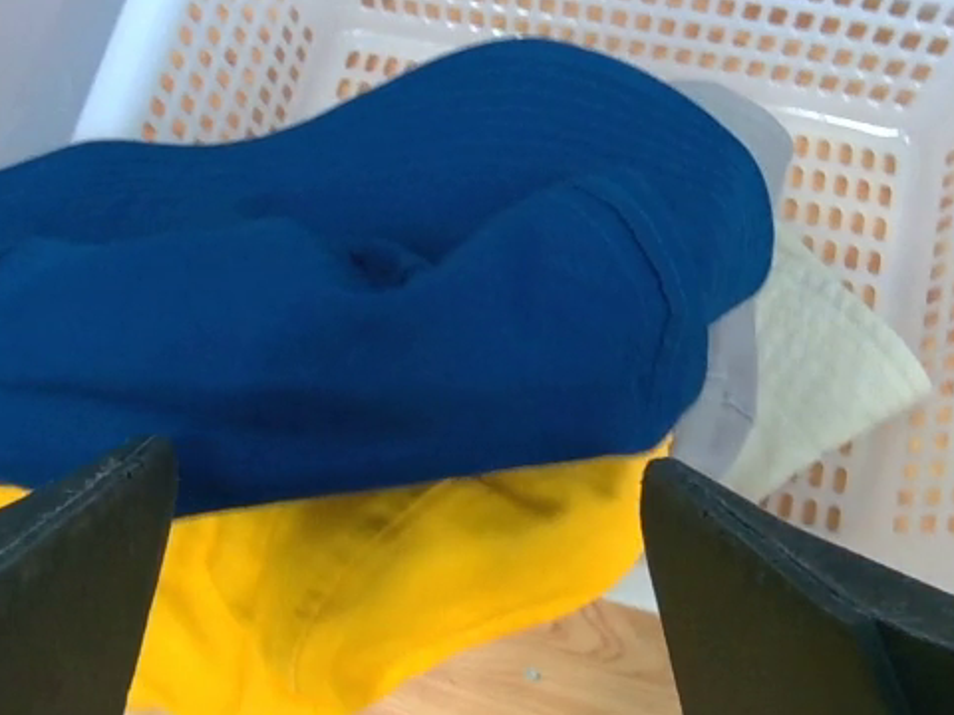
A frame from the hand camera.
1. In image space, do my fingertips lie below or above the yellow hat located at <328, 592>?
above
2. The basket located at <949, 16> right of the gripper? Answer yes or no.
yes
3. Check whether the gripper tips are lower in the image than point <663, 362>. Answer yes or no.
yes
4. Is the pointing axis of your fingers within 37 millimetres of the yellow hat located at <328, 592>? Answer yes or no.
no
